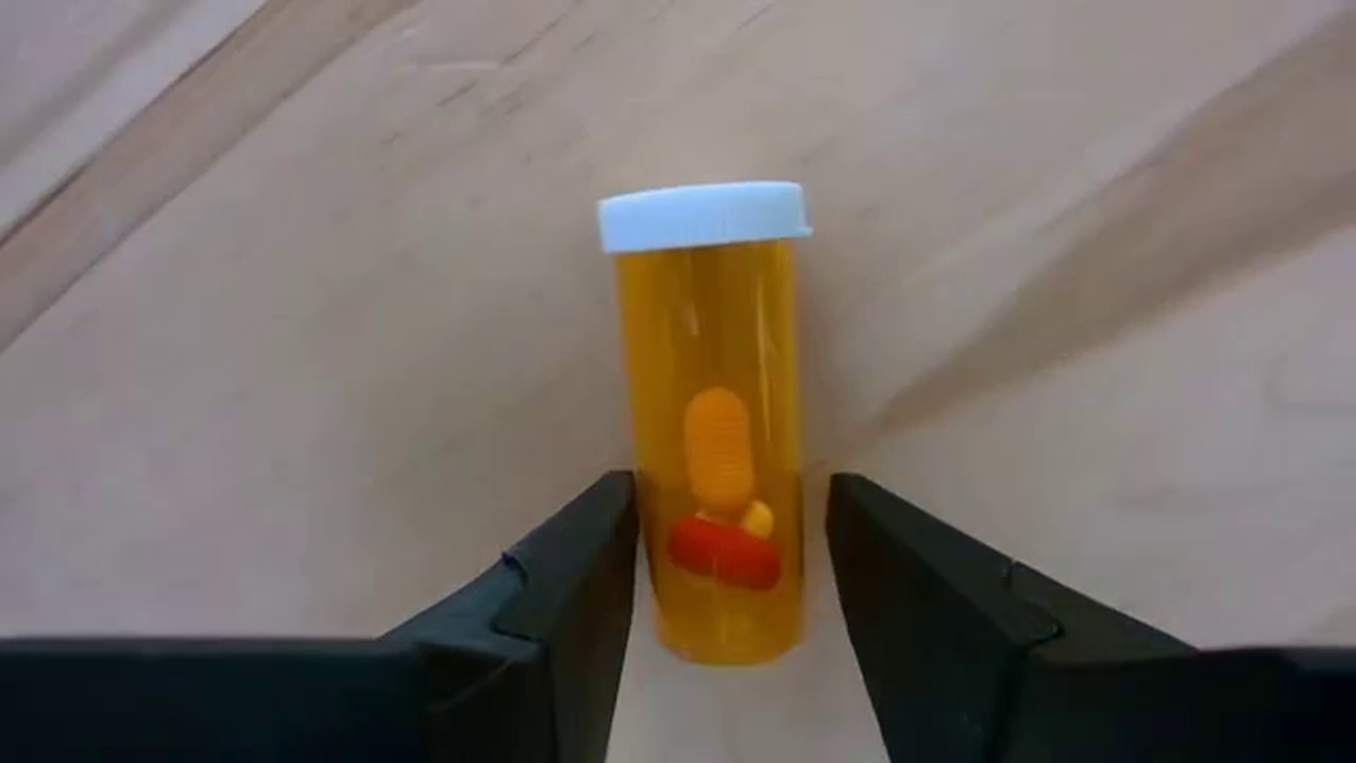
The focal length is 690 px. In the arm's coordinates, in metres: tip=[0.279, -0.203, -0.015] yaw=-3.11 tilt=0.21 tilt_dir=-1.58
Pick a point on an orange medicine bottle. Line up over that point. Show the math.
Orange medicine bottle: at (710, 433)
Spot straight below the gripper: (746, 506)
Error right in the picture ≈ -0.007 m
Error up in the picture ≈ 0.015 m
Picture right, in the arm's axes = (cos(yaw), sin(yaw)) = (cos(-3.11), sin(-3.11)) = (-1.000, -0.032)
Picture up, in the arm's axes = (-sin(yaw), cos(yaw)) = (0.032, -1.000)
Move = error right × picture right + error up × picture up = -0.007 × (-1.000, -0.032) + 0.015 × (0.032, -1.000) = (0.007, -0.015) m
New position = tip + move = (0.279, -0.203) + (0.007, -0.015) = (0.286, -0.218) m
Length of the move = √(0.007² + (-0.015)²) = 0.017 m
Already lined up (within 0.02 m)? 0.017 < 0.02, so yes
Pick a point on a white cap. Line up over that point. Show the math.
White cap: at (704, 217)
Spot straight below the gripper: (746, 506)
Error right in the picture ≈ -0.008 m
Error up in the picture ≈ 0.043 m
Picture right, in the arm's axes = (cos(yaw), sin(yaw)) = (cos(-3.11), sin(-3.11)) = (-1.000, -0.032)
Picture up, in the arm's axes = (-sin(yaw), cos(yaw)) = (0.032, -1.000)
Move = error right × picture right + error up × picture up = -0.008 × (-1.000, -0.032) + 0.043 × (0.032, -1.000) = (0.009, -0.043) m
New position = tip + move = (0.279, -0.203) + (0.009, -0.043) = (0.288, -0.246) m
Length of the move = √(0.009² + (-0.043)²) = 0.044 m
Already lined up (within 0.02 m)? 0.044 ≥ 0.02, so no
